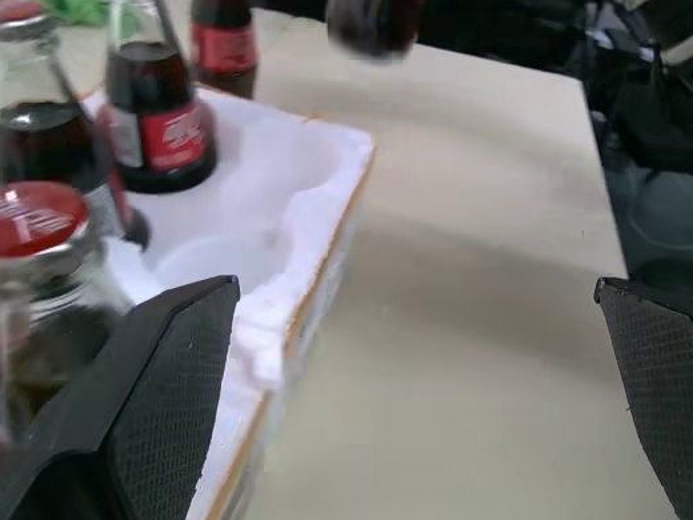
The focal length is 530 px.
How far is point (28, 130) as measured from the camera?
0.710ft

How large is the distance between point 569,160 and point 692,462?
515mm

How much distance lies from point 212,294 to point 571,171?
0.504 m

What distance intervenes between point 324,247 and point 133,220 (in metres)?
0.102

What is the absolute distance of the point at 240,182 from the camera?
0.316m

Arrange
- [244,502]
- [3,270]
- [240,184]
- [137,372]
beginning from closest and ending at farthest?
[137,372] → [3,270] → [244,502] → [240,184]

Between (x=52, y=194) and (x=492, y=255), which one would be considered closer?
(x=52, y=194)

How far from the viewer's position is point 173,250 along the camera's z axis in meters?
0.275

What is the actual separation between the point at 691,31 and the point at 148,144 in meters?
0.329

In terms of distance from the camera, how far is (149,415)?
2.60 inches

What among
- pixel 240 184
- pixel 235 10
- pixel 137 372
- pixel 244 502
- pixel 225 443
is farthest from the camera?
pixel 235 10

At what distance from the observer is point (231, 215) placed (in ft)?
0.965

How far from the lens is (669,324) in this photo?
0.076 meters

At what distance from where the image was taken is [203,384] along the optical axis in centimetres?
8.4

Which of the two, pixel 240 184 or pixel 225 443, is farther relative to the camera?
pixel 240 184

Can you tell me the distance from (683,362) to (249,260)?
0.213 meters

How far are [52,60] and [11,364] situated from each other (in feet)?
0.433

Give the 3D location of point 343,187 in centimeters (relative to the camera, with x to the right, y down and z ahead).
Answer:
(-0.2, -3.9, 28.2)

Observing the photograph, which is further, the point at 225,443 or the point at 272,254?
the point at 272,254

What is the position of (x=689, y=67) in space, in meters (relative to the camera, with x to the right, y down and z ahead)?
(0.216, -0.122, 0.319)

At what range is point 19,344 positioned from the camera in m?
0.134

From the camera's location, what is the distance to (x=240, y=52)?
16.40 inches

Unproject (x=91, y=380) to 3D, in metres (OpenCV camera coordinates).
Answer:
(-0.031, 0.015, 0.065)
